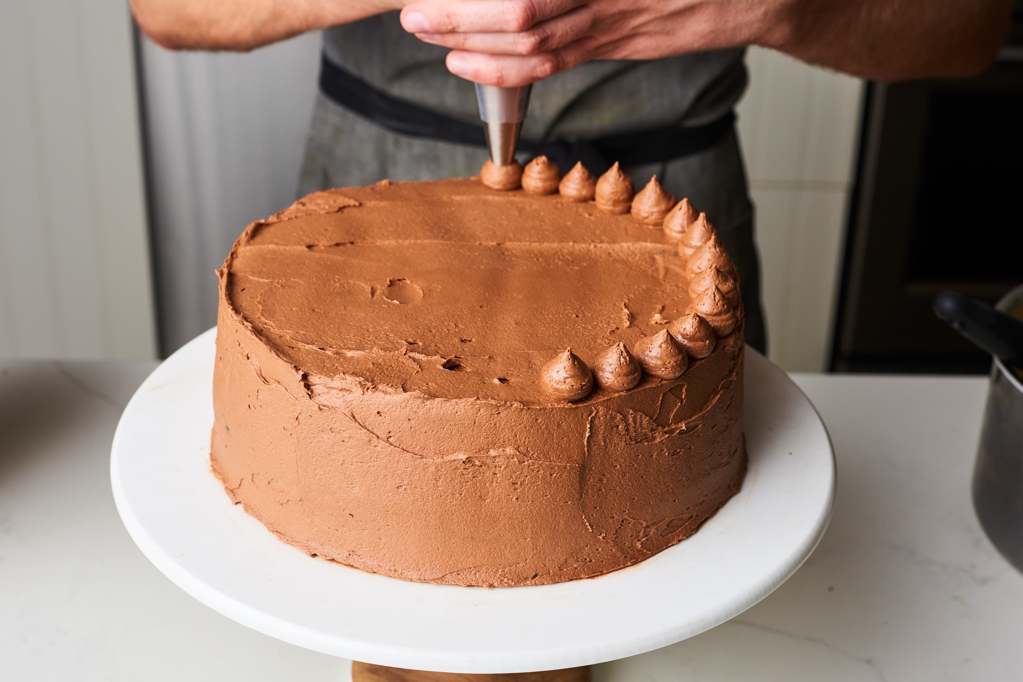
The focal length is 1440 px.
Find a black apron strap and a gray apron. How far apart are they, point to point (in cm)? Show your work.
Black apron strap: pixel (552, 149), depth ≈ 88.3 cm
Gray apron: pixel (545, 119), depth ≈ 88.8 cm
Offset in the image plane ≈ 2.0 cm
Depth offset = 88.8 - 88.3 = 0.5 cm
Straight-line distance = √(offset in the image plane² + depth offset²) = √(2.0² + 0.5²) = 2.1 cm
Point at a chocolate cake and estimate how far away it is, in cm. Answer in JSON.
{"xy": [481, 374], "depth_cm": 59.8}
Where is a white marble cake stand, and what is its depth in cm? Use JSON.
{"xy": [443, 610], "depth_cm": 58.5}
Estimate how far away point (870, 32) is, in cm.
82.9
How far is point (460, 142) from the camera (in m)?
0.90
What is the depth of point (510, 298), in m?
0.65
